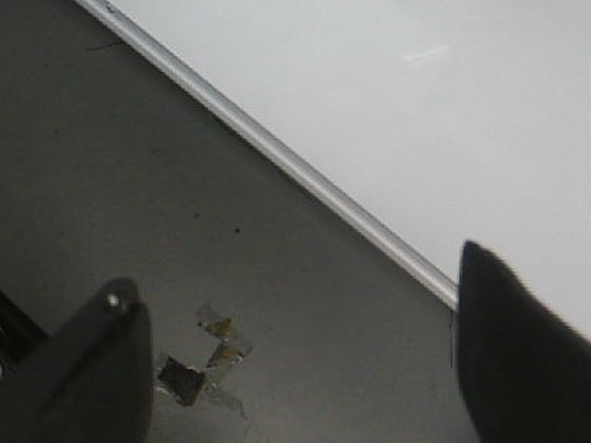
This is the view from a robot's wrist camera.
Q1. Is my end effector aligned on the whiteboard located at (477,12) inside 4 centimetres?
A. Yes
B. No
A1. B

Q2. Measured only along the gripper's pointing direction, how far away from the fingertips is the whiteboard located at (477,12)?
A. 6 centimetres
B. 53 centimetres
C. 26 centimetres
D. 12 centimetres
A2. C

